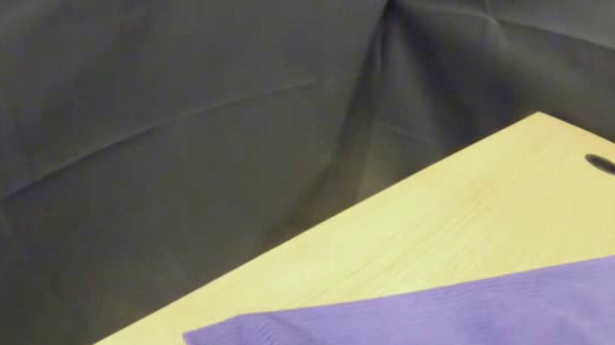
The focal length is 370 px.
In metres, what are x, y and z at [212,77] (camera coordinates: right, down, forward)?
(-0.172, -0.205, 0.643)

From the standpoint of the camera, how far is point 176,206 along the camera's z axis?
2.218 ft

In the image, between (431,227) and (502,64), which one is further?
(502,64)

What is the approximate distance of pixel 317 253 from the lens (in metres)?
0.26

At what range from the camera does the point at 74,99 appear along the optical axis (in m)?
0.48

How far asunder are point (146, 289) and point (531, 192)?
716mm

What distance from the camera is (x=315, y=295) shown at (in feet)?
0.72

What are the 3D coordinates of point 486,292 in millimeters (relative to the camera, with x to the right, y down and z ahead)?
(109, 77, 189)

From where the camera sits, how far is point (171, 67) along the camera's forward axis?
58.1 centimetres

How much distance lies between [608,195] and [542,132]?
0.706 feet

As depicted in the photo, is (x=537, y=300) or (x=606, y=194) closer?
(x=537, y=300)

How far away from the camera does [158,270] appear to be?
2.239 feet

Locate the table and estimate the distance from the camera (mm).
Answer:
(454, 199), 325 mm

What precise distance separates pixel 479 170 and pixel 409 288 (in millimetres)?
225

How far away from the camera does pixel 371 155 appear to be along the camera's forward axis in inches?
40.75

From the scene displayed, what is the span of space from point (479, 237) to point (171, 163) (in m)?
0.55

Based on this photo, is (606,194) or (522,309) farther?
(606,194)

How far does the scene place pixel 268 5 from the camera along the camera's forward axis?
0.66 meters
